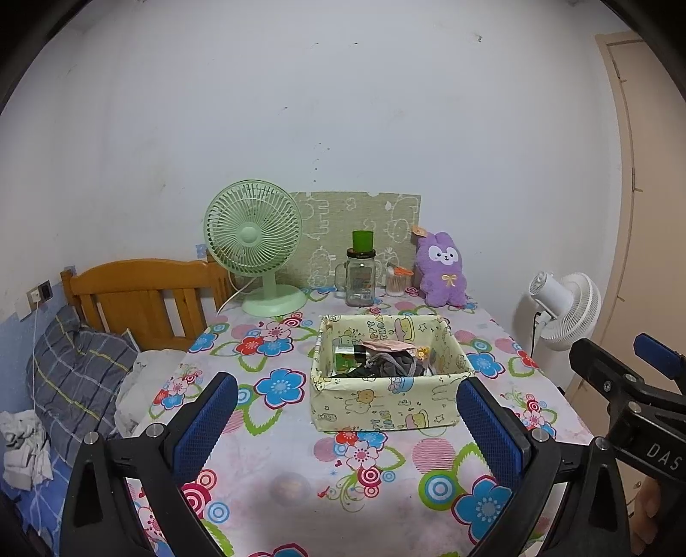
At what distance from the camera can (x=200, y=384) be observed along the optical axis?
1.267ft

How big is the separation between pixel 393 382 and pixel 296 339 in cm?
30.0

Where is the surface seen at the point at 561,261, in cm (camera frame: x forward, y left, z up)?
(79.6, -87.5, 15.4)

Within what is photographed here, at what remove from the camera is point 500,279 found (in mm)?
815

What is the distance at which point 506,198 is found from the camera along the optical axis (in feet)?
2.309

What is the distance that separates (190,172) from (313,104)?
41.4cm

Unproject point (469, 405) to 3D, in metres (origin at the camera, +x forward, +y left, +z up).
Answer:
(0.095, -0.051, -0.044)

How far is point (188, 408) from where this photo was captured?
0.077 metres

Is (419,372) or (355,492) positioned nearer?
(355,492)

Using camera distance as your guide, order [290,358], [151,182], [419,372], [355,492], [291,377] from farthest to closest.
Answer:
[151,182] → [290,358] → [291,377] → [419,372] → [355,492]

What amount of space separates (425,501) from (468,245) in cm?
73.9

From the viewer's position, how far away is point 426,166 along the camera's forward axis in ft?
2.189

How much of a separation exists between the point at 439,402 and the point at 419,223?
22.67 inches

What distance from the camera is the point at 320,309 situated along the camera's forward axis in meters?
0.663

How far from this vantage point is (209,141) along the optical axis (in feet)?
1.957

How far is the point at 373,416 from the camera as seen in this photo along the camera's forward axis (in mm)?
292

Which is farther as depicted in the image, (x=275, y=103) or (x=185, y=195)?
(x=185, y=195)
